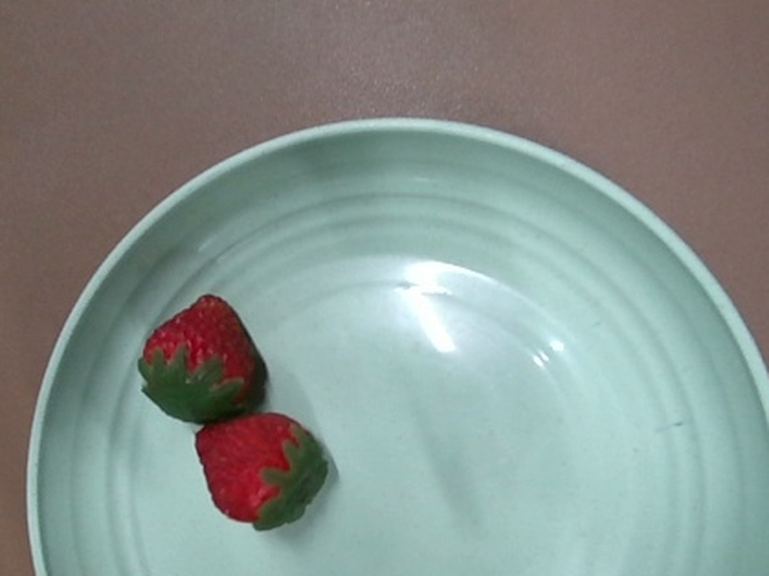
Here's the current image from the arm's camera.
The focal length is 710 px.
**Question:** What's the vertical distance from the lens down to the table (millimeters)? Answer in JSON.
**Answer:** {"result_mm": 207}

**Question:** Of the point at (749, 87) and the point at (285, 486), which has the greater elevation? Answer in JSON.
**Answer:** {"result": "point at (285, 486)"}

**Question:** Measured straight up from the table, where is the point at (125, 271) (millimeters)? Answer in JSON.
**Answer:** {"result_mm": 24}

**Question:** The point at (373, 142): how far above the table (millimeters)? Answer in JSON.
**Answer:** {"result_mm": 22}

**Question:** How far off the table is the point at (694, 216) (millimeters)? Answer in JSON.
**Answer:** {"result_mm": 0}

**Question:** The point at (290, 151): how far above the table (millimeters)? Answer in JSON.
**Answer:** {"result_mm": 25}

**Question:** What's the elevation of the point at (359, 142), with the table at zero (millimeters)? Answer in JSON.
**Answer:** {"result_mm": 23}

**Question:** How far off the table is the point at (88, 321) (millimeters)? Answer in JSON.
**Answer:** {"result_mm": 25}

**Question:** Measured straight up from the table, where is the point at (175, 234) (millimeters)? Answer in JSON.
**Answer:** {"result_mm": 22}

